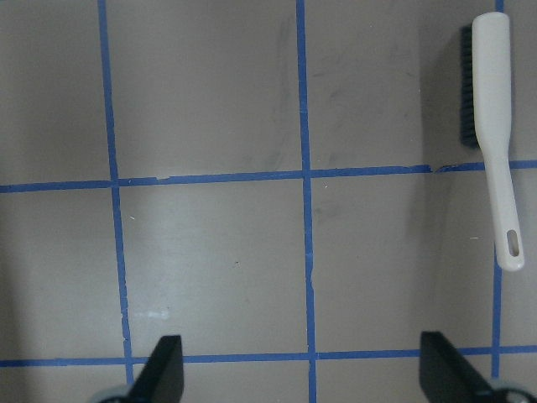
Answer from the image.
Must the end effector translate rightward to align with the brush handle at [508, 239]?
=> yes
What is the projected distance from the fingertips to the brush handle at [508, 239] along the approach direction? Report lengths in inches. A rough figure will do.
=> ~10 inches
